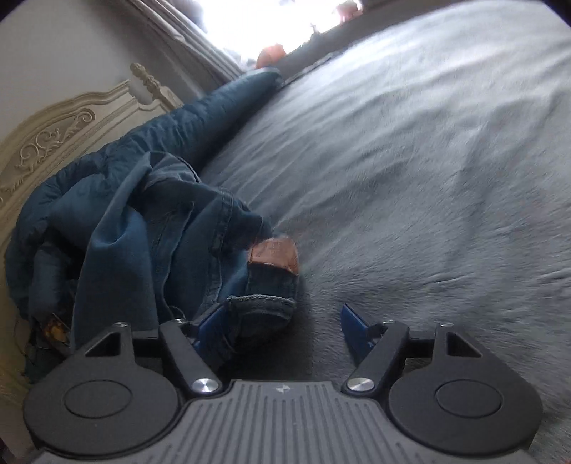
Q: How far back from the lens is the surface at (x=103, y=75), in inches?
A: 41.8 in
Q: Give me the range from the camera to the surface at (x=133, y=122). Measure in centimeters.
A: 116.8 cm
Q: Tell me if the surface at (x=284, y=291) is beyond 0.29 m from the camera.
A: no
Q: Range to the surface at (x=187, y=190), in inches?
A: 7.8 in
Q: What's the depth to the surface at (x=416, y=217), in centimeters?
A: 16.3 cm
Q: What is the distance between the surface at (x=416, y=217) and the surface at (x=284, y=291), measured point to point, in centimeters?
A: 10.1 cm
